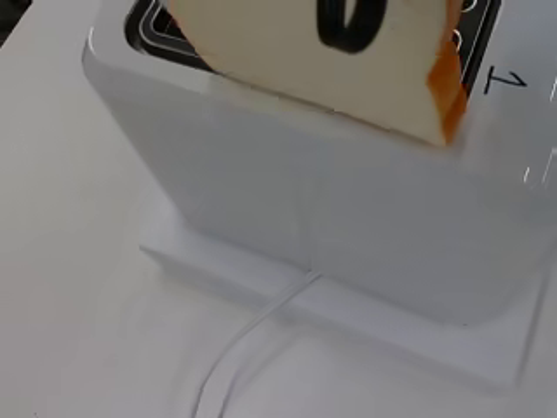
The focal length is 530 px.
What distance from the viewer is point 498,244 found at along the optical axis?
0.793 ft

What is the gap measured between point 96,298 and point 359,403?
0.23 metres

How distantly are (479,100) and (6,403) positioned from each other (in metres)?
0.42

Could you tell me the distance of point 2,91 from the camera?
0.56 m

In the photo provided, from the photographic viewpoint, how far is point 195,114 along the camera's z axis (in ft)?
0.83

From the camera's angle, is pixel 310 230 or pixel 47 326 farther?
pixel 47 326

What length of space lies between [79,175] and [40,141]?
6.1 cm

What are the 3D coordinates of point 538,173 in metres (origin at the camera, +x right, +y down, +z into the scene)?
(0.095, -0.013, 0.197)

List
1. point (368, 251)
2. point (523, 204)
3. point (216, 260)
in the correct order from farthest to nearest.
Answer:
1. point (216, 260)
2. point (368, 251)
3. point (523, 204)

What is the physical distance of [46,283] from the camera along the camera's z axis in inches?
18.31

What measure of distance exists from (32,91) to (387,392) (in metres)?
0.45

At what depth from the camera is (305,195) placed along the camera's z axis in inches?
10.82

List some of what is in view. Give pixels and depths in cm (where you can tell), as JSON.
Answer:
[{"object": "toaster", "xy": [331, 227], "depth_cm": 29.7}, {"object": "bread slice", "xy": [305, 65]}]

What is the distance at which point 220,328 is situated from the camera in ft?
1.40

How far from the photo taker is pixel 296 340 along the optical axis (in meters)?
0.41

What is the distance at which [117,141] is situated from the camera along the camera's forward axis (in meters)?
0.51

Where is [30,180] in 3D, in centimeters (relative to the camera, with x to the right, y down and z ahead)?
(-24.0, -2.8, 51.1)

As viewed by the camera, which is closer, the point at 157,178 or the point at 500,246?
the point at 500,246
